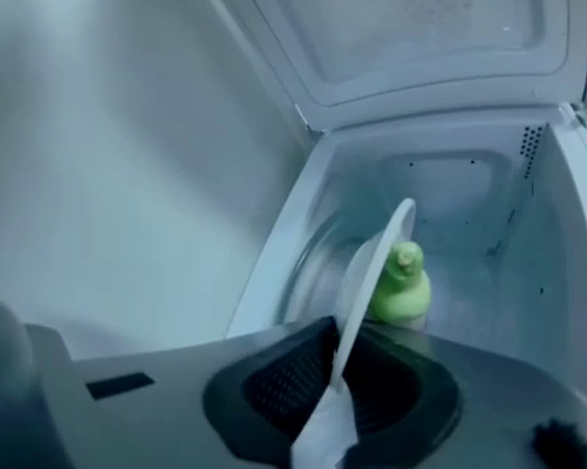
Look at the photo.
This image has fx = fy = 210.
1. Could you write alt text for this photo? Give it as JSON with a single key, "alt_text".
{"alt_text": "Gripper's-eye view of a thin white item held over an open white compartment, with a rounded green object partly behind it."}
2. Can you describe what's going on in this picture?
A gripper with dark, textured pads is holding a thin white item over an open white, box-like container or appliance. A rounded green object with a narrower top sits partly behind the white item. The whole view has a cool, bluish tint.
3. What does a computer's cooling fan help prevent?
Overheating
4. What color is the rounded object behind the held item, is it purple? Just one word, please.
Green
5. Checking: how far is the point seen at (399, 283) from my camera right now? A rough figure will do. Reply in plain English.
Relative to the camera, the point seen at (399, 283) sits at a depth of 88 millimeters.
